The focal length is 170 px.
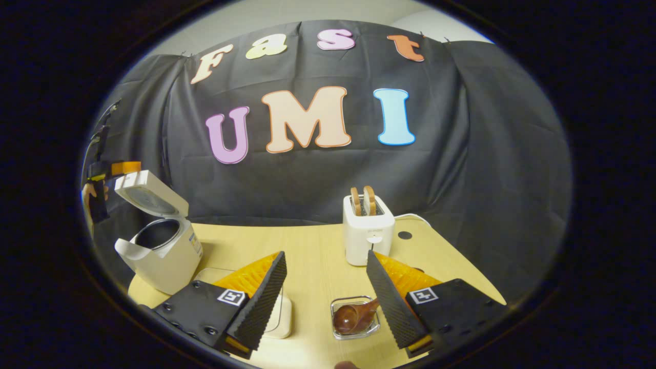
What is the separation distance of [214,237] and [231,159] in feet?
1.343

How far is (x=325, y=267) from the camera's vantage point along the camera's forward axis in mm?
422

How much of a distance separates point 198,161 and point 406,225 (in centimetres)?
103.7

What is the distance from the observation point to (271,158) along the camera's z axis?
0.699 meters

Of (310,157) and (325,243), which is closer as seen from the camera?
(325,243)

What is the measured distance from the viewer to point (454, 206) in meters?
0.695

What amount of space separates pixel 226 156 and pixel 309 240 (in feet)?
1.909

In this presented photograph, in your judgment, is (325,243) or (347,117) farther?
(347,117)

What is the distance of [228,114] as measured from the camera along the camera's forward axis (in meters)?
0.600

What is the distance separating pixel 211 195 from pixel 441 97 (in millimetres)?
1338

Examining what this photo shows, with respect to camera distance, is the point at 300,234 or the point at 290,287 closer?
the point at 290,287

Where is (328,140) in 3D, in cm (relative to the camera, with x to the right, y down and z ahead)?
(0.4, -23.5, 67.8)

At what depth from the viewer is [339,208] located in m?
0.782

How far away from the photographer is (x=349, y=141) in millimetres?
679

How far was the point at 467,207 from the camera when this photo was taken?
637 mm

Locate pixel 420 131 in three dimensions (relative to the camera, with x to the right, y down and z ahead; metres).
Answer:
(0.434, -0.301, 0.640)

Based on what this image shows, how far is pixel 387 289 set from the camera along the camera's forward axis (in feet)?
0.269
